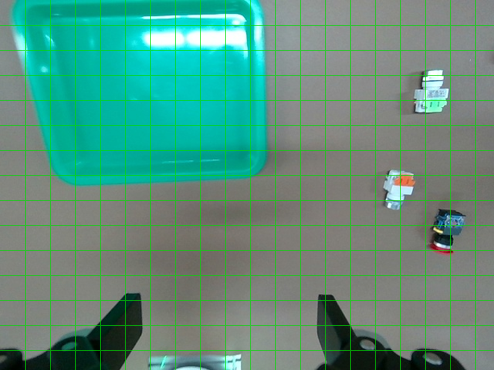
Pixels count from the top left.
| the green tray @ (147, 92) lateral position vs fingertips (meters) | 0.145 to the left |
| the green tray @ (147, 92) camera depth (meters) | 0.453 |
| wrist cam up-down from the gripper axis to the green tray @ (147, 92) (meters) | 0.183 up |
